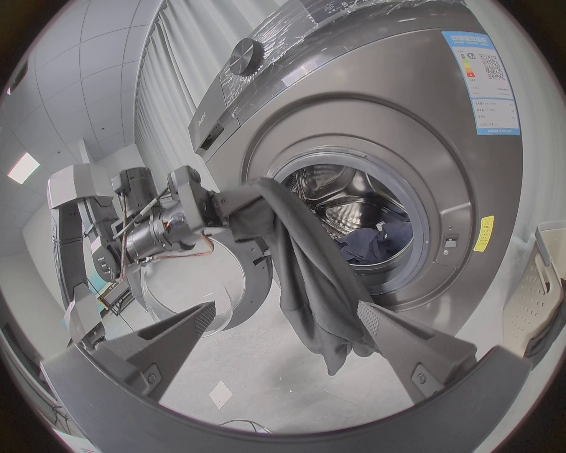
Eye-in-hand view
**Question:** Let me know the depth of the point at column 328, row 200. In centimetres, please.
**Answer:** 59

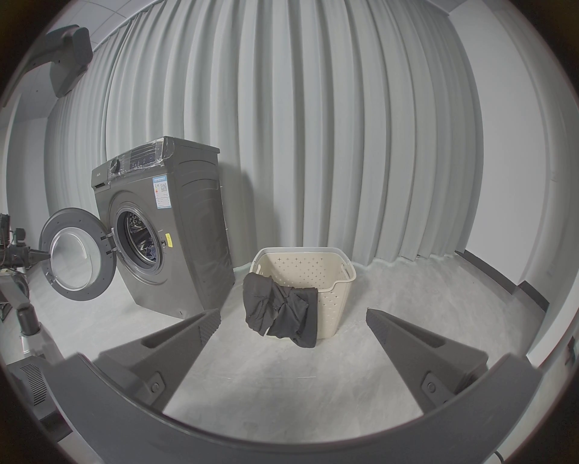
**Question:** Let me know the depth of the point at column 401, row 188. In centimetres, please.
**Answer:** 94

